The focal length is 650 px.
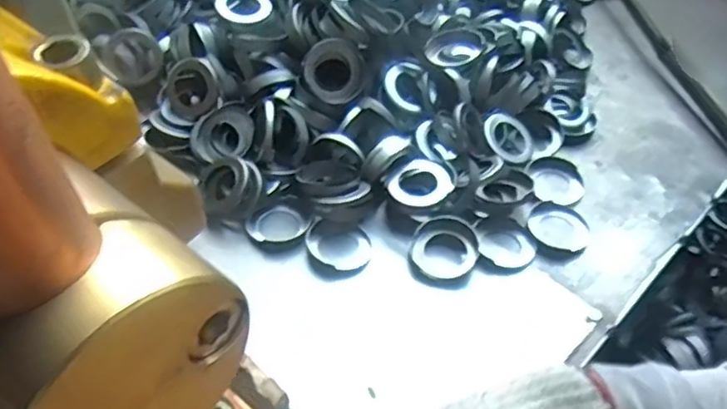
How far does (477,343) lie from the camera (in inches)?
19.16

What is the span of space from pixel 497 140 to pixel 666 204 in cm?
16.2

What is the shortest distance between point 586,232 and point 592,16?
0.322 m

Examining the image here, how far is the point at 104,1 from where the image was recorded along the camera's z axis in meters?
0.620

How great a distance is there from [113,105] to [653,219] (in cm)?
52.7

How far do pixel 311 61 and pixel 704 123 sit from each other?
1.311 ft

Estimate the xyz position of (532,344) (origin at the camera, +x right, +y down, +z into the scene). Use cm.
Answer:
(12.8, 10.6, 49.0)

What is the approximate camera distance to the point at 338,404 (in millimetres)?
435

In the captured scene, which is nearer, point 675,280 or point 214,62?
point 214,62

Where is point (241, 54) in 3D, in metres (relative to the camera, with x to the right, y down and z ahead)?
(-0.113, -0.139, 0.601)

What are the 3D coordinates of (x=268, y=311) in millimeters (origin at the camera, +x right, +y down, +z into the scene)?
(-71, 79, 481)

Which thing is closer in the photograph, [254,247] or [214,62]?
[254,247]

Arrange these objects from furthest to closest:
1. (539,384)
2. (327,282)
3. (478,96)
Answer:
1. (478,96)
2. (327,282)
3. (539,384)

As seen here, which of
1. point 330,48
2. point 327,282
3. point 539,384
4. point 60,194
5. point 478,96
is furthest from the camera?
point 478,96

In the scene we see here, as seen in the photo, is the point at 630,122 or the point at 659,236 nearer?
the point at 659,236

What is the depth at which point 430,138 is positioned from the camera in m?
0.593

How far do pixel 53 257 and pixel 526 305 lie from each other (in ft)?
1.473

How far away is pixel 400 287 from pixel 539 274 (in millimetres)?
115

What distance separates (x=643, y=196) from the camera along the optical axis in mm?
593

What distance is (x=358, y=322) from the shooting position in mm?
490

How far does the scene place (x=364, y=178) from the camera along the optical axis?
1.810 ft

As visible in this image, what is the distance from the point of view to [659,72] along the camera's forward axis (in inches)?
27.92

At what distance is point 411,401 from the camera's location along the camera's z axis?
444 millimetres
